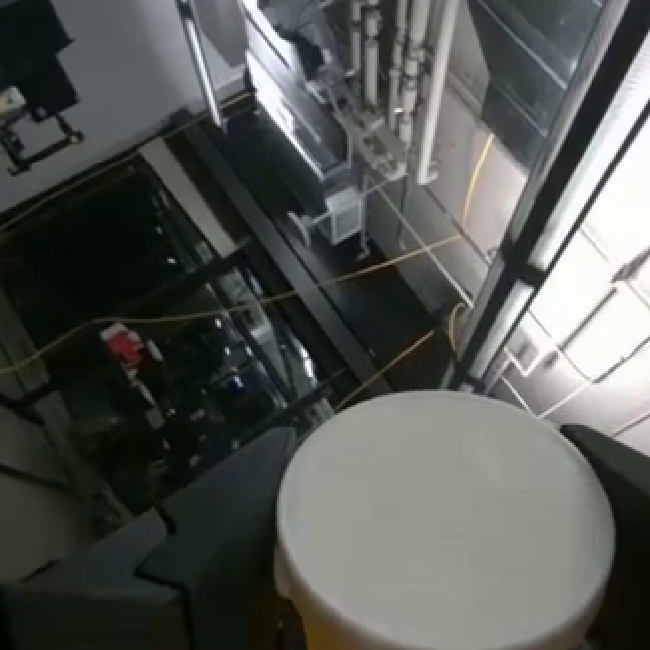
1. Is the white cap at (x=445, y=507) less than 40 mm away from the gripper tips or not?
Yes
